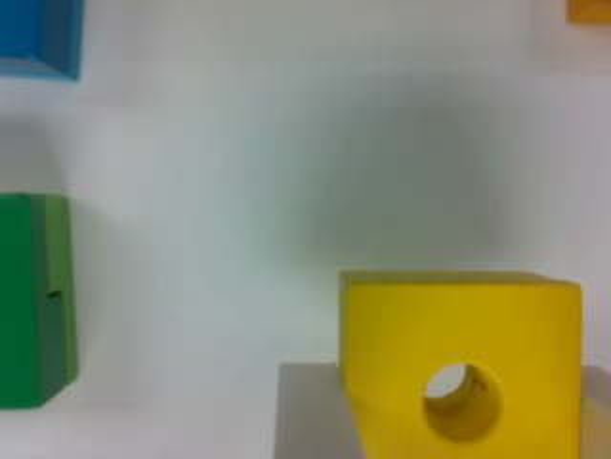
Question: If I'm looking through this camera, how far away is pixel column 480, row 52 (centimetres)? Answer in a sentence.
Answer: In camera coordinates, pixel column 480, row 52 has a depth of 19 centimetres.

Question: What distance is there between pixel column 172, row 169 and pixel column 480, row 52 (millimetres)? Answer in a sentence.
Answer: The straight-line distance between pixel column 172, row 169 and pixel column 480, row 52 is 106 millimetres.

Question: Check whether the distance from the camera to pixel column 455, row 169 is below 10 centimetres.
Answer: no

